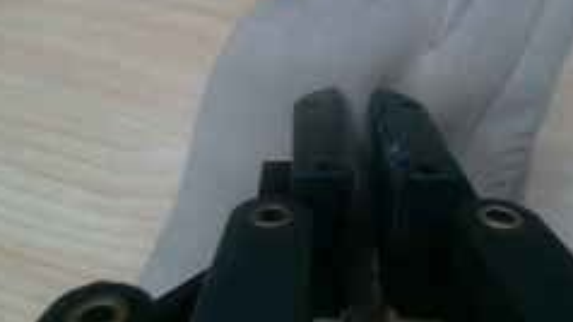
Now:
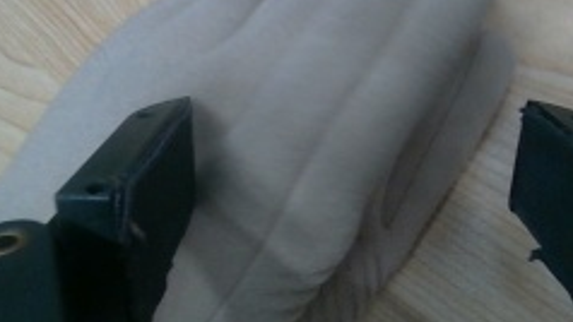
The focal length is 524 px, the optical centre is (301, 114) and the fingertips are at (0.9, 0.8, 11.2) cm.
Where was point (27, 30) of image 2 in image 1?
[128, 123]
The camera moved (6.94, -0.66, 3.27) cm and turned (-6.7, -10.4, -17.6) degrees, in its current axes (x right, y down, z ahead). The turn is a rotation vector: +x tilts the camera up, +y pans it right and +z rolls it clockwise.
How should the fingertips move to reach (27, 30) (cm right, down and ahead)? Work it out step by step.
Same point in image 1: (128, 123)
Lens distortion: small
With the camera's turn undone = (128, 123) rotated by (6.7, 10.4, 17.6) degrees = (240, 26)
Parallax in x = 240 - 27 = 213 px
Pixels from centre = 240 - 301 = -61 px
Depth = (focal length * move right - pixels from centre * move ahead) / parallax = (524 * 6.94 - (-61) * 3.27) / 213 = (3636.56 - (-199.47)) / 213 = 3836.03 / 213 = 18.0 cm
Right of the camera = (x - centre x) * depth / focal length = (27 - 301) * 18.0 / 524 = -9.4 cm
Down from the camera = (y - centre y) * depth / focal length = (30 - 114) * 18.0 / 524 = -2.9 cm
From the fingertips = (right, down, depth) - fingertips = (-9.4, -2.9, 18.0) - (0.9, 0.8, 11.2) = (-10.3, -3.7, 6.8) cm
Between the fingers? no
